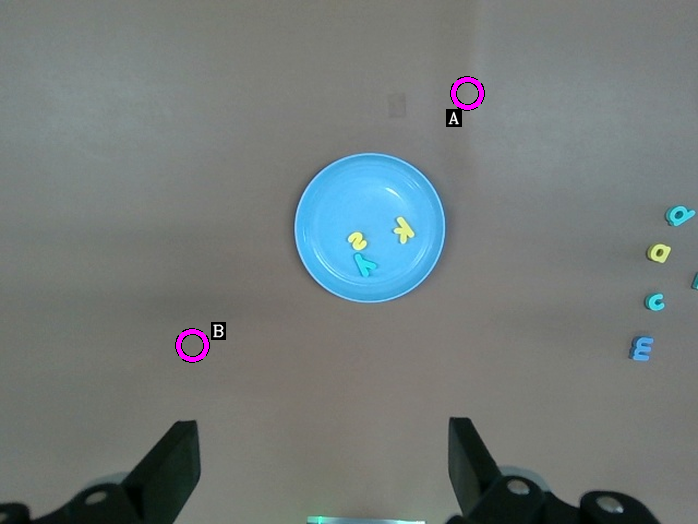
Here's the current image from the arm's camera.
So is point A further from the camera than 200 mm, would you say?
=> yes
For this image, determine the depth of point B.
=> 617 mm
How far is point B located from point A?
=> 516 mm
